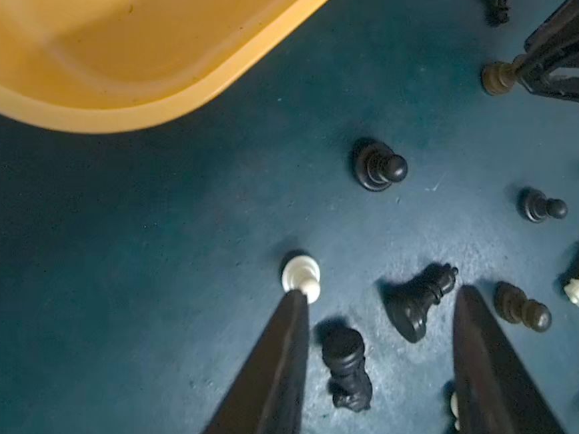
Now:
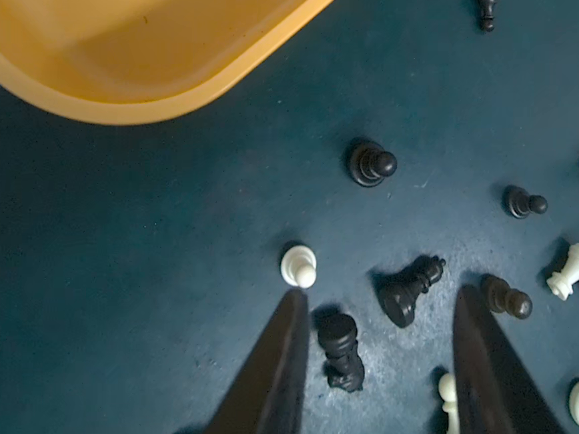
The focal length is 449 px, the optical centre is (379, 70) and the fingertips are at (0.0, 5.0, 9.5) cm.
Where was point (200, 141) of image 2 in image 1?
[193, 144]
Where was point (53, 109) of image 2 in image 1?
[25, 118]
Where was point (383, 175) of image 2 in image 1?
[392, 180]
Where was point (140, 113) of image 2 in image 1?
[124, 119]
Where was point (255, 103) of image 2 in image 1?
[253, 101]
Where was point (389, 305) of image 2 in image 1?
[399, 319]
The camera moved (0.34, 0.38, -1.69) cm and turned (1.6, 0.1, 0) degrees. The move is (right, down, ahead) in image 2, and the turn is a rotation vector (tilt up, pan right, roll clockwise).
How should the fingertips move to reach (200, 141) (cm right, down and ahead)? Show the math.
Same point in image 1: (193, 144)
Lens distortion: small
Corrected for the turn = (193, 144) rotated by (-1.6, -0.1, 0) degrees = (191, 157)
Parallax in y = 157 - 141 = 16 px
Pixels from centre = 157 - 70 = 87 px
Depth = (focal length * move down - pixels from centre * move ahead) / parallax = (449 * 0.38 - 87 * (-1.69)) / 16 = (170.62 - (-147.03)) / 16 = 317.65 / 16 = 19.9 cm
Right of the camera ~ -7.9 cm
Down from the camera ~ 3.0 cm
Offset = (right, down, depth) - fingertips = (-7.9, 3.0, 19.9) - (0.0, 5.0, 9.5) = (-7.9, -2.0, 10.4) cm
Would the fingertips close on that exact spot? no
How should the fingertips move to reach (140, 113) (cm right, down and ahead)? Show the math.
Same point in image 1: (124, 119)
Lens distortion: small
Corrected for the turn = (124, 119) rotated by (-1.6, -0.1, 0) degrees = (122, 132)
Parallax in y = 132 - 113 = 19 px
Pixels from centre = 132 - 70 = 62 px
Depth = (focal length * move down - pixels from centre * move ahead) / parallax = (449 * 0.38 - 62 * (-1.69)) / 19 = (170.62 - (-104.78)) / 19 = 275.4 / 19 = 14.5 cm
Right of the camera = (x - centre x) * depth / focal length = (140 - 379) * 14.5 / 449 = -7.7 cm
Down from the camera = (y - centre y) * depth / focal length = (113 - 70) * 14.5 / 449 = 1.4 cm
Offset = (right, down, depth) - fingertips = (-7.7, 1.4, 14.5) - (0.0, 5.0, 9.5) = (-7.7, -3.6, 5.0) cm
Would the fingertips close on that exact spot? no
